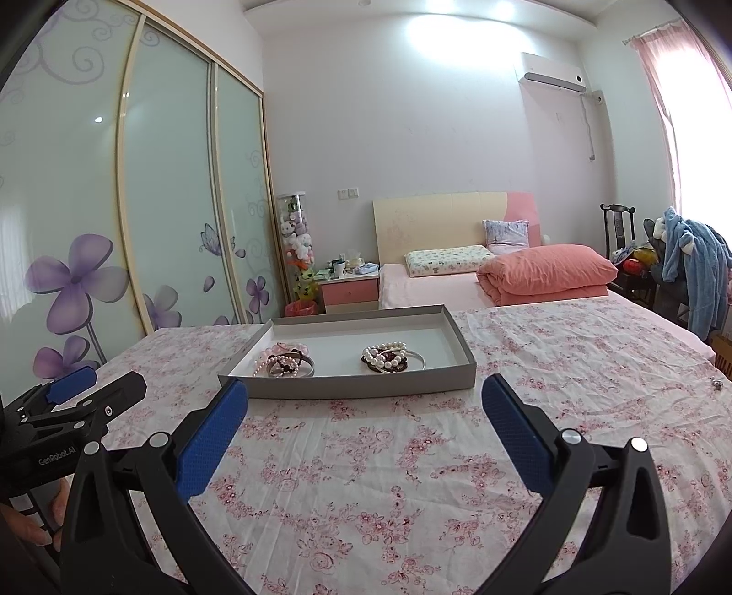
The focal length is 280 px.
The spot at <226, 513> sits 0.16 meters from the camera.
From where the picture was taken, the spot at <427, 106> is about 2.00 meters away.
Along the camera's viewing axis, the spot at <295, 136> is 2.15 meters out.
